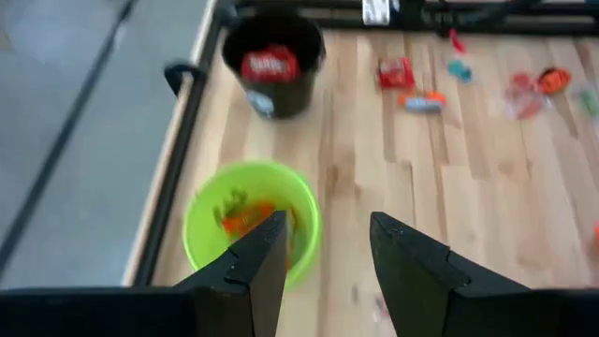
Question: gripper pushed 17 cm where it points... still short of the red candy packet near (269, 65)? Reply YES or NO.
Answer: YES.

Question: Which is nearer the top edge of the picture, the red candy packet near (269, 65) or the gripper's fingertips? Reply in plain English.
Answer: The red candy packet near (269, 65) is nearer the top of the picture than the gripper's fingertips.

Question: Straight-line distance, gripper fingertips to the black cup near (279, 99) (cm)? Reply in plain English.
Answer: The Euclidean distance from the gripper fingertips to the black cup is 36.3 cm.

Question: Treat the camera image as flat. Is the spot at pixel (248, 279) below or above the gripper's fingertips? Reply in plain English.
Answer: In the camera image, the spot at pixel (248, 279) is below the gripper's fingertips.

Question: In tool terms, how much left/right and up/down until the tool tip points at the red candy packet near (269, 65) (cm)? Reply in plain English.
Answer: The sideways and vertical offset from the gripper's axis to the red candy packet near (269, 65) is 6.4 cm left and 5.0 cm up.

